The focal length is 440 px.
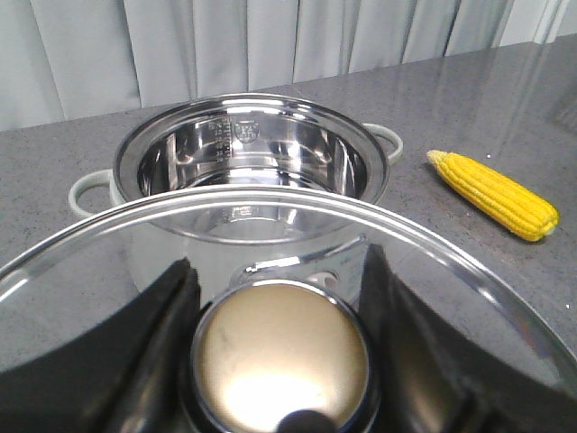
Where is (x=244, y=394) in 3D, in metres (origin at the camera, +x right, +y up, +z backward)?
(-0.009, -0.038, -0.085)

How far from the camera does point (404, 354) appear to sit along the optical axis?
0.088 metres

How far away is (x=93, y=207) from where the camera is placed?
0.529 metres

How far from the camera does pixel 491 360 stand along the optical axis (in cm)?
7.7

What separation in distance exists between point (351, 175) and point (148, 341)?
0.354 metres

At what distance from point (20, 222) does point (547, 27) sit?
1.169 metres

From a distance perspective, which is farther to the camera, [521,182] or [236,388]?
[521,182]

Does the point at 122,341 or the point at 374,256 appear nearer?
the point at 122,341

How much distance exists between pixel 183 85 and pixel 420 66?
0.506m

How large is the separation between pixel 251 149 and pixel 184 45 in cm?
30.3

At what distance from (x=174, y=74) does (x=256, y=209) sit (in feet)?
1.915

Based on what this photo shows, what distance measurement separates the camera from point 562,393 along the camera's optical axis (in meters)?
0.069

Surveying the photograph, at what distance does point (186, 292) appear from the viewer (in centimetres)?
10.3

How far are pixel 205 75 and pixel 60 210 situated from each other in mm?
341

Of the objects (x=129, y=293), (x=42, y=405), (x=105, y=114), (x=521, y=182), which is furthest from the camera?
(x=105, y=114)

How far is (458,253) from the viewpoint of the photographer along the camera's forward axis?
0.573 feet

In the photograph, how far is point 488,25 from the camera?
3.305ft

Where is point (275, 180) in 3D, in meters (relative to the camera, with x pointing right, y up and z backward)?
(-0.016, 0.018, -0.496)

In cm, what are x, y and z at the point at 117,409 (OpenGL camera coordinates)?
(-2.6, -3.3, -6.9)

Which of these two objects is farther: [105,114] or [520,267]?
[105,114]

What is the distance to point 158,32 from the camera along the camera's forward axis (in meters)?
0.665

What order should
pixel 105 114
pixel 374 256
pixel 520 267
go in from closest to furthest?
pixel 374 256 → pixel 520 267 → pixel 105 114

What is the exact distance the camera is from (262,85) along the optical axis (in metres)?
0.818
